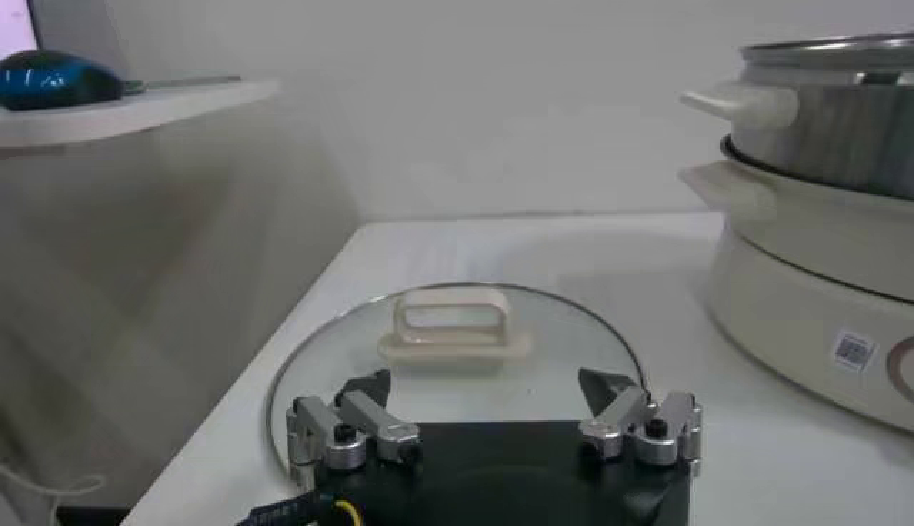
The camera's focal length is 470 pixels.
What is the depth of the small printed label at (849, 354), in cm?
30.4
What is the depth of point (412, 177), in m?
0.67
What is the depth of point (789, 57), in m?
0.28
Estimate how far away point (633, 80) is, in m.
0.60
